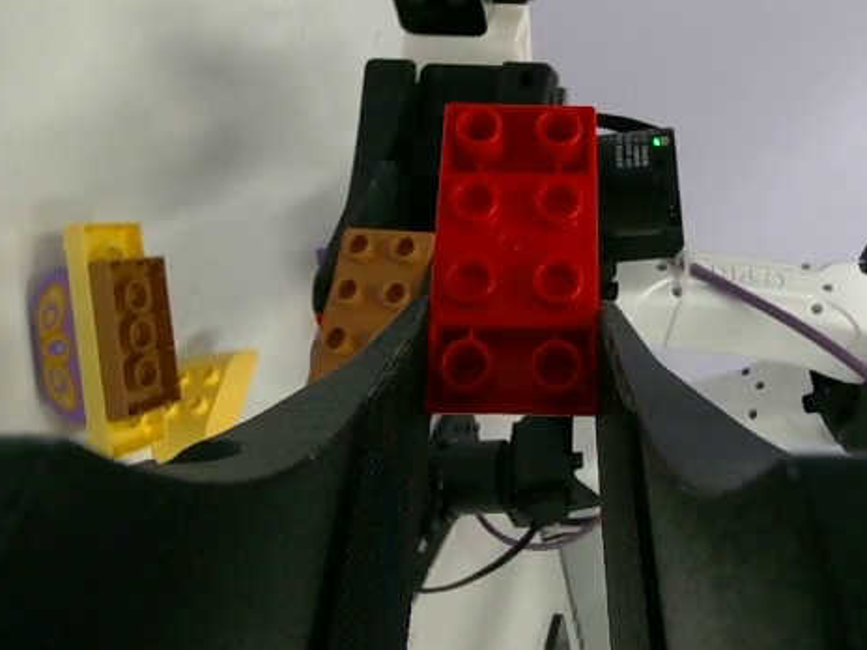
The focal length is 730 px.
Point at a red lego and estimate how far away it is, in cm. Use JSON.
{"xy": [516, 284], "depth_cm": 13.2}
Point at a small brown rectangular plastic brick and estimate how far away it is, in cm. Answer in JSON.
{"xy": [133, 324], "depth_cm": 29.2}
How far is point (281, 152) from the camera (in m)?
0.486
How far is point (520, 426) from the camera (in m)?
0.619
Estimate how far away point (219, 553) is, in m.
0.053
